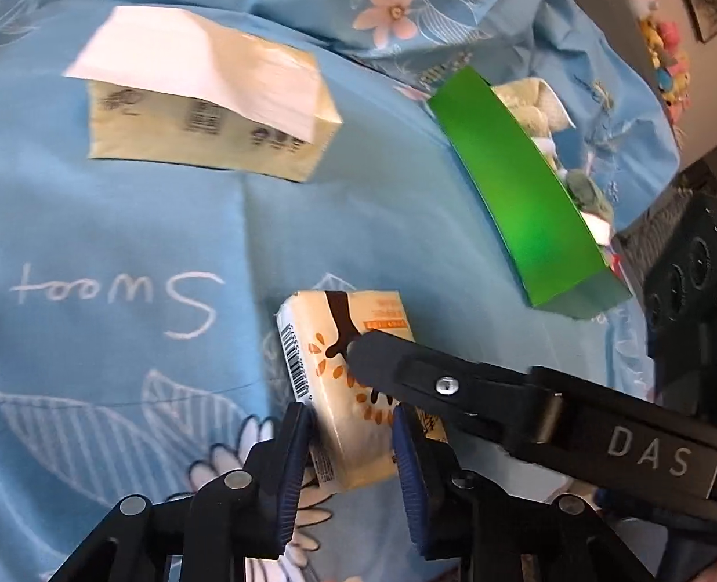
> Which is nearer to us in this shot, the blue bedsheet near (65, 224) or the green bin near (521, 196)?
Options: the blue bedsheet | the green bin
the blue bedsheet
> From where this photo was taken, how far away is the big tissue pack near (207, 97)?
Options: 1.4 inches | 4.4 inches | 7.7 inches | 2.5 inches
4.4 inches
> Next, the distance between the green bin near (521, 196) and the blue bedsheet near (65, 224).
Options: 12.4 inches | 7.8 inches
12.4 inches
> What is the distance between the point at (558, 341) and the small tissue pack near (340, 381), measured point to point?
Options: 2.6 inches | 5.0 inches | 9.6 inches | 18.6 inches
9.6 inches
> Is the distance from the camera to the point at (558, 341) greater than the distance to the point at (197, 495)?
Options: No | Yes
Yes
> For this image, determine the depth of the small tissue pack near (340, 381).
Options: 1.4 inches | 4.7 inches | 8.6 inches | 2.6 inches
4.7 inches
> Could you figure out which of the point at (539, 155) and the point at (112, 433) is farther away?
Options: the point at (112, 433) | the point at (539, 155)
the point at (539, 155)
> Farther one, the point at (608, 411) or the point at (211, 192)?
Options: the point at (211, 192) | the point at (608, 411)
the point at (211, 192)
